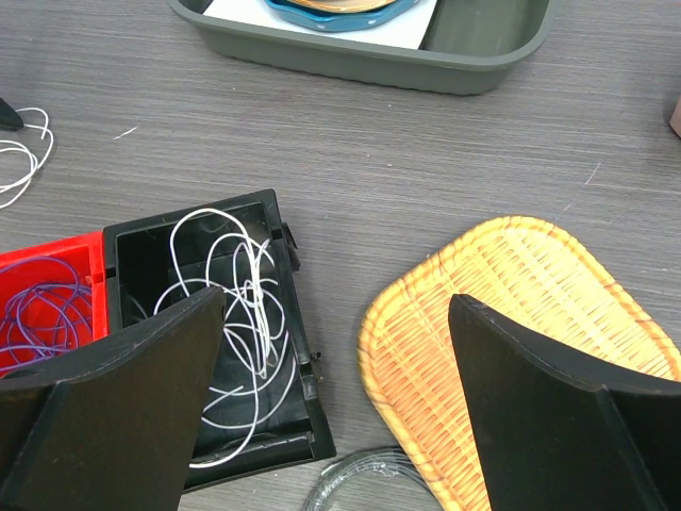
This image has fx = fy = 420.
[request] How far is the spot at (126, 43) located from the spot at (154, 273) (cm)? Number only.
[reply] 27.7
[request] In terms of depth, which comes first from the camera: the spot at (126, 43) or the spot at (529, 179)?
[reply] spot at (529, 179)
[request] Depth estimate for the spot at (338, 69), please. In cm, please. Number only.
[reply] 38.4
